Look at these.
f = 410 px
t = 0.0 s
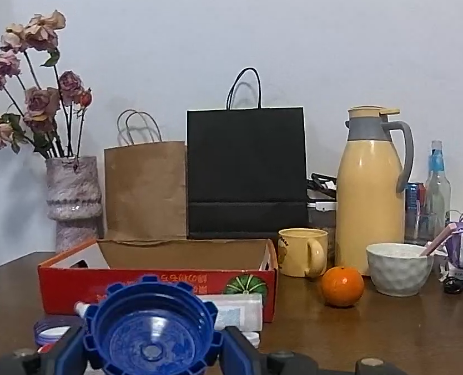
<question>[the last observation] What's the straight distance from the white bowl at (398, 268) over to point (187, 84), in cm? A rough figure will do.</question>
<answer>65 cm.</answer>
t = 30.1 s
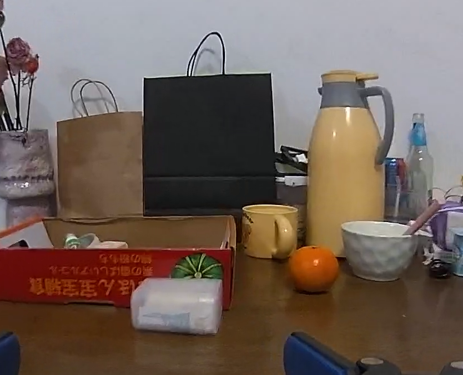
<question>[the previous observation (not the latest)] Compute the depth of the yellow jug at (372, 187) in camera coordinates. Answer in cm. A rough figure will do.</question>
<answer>73 cm.</answer>
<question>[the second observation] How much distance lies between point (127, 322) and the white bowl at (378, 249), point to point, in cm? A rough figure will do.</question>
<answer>34 cm.</answer>
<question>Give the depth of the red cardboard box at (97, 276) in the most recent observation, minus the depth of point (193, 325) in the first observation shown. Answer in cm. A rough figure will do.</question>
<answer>29 cm.</answer>
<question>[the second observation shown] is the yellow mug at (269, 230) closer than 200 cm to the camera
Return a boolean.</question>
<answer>True</answer>
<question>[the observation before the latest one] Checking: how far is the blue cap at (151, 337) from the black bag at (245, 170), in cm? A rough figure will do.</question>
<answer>75 cm.</answer>
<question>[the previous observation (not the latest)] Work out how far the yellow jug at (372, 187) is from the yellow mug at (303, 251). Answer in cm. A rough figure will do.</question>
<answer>17 cm.</answer>
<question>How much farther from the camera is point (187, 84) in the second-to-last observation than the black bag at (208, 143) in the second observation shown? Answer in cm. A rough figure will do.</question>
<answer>20 cm.</answer>
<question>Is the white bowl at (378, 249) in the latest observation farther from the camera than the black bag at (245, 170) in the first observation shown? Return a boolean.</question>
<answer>False</answer>
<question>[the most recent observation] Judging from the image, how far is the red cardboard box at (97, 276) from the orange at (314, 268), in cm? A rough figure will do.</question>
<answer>26 cm.</answer>
